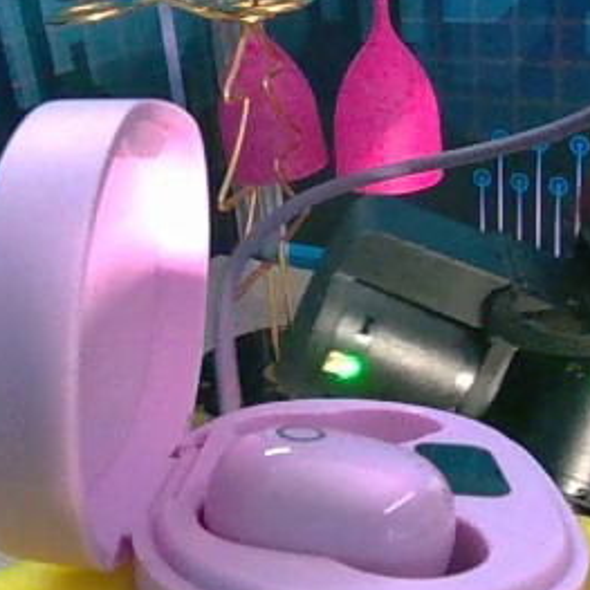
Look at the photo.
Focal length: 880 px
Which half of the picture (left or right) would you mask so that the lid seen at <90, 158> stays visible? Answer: Right
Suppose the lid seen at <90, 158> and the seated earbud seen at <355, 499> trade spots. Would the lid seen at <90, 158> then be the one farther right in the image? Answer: Yes
